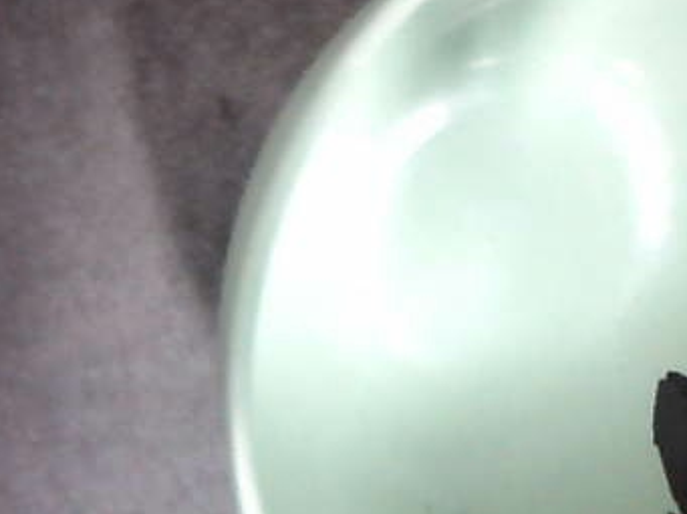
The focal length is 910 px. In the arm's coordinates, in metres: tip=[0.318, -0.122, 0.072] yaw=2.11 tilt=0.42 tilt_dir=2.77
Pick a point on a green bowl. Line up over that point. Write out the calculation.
Green bowl: pixel (631, 142)
Where the gripper would land: (265, 343)
Error right in the image: about 0.080 m
Error up in the image: about 0.031 m
Image right, in the arm's axes = (cos(yaw), sin(yaw)) = (cos(2.11), sin(2.11)) = (-0.513, 0.858)
Image up, in the arm's axes = (-sin(yaw), cos(yaw)) = (-0.858, -0.513)
Move = error right * image right + error up * image up = 0.080 * (-0.513, 0.858) + 0.031 * (-0.858, -0.513) = (-0.068, 0.053) m
New position = tip + move = (0.318, -0.122) + (-0.068, 0.053) = (0.250, -0.069) m
Distance to move = sqrt((-0.068)^2 + 0.053^2) = 0.086 m
Lined up before the move (within 0.02 m)? 0.086 >= 0.02, so no
